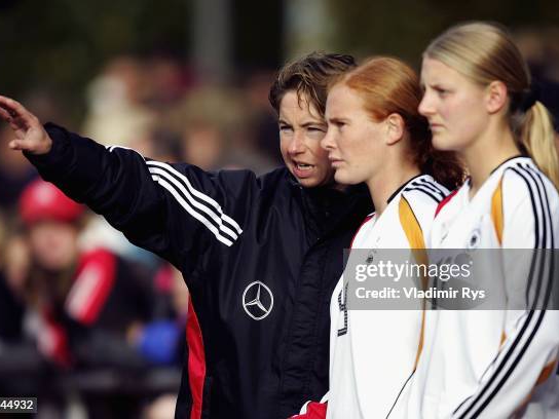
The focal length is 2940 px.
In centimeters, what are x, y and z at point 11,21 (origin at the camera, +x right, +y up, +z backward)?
(-367, 258, -4026)

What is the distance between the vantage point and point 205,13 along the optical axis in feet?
112

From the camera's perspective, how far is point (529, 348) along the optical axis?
7901 millimetres

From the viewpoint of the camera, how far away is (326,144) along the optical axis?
30.3 feet

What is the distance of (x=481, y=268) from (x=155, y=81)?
2263cm

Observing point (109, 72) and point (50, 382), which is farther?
point (109, 72)

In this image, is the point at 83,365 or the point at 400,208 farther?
the point at 83,365

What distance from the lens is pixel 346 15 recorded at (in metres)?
33.1

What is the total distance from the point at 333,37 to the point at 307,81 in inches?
1012

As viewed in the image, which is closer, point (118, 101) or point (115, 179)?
point (115, 179)

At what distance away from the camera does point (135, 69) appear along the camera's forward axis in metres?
29.9

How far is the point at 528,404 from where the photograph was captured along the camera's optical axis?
8170 millimetres

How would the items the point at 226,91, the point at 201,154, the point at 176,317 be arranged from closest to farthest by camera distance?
the point at 176,317, the point at 201,154, the point at 226,91

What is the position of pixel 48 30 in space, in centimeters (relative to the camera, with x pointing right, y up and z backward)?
(-321, 249, -4082)

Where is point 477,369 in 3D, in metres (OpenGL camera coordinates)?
(0.54, -0.44, -8.01)

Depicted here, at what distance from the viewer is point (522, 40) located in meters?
23.9

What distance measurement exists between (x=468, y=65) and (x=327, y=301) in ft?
4.90

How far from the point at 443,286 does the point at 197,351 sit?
168 cm

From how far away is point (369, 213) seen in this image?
9.78 metres

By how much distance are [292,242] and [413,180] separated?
0.78 m

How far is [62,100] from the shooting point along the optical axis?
34163 millimetres

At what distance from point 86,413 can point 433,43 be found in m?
9.29

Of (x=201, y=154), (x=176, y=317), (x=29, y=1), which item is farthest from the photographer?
(x=29, y=1)
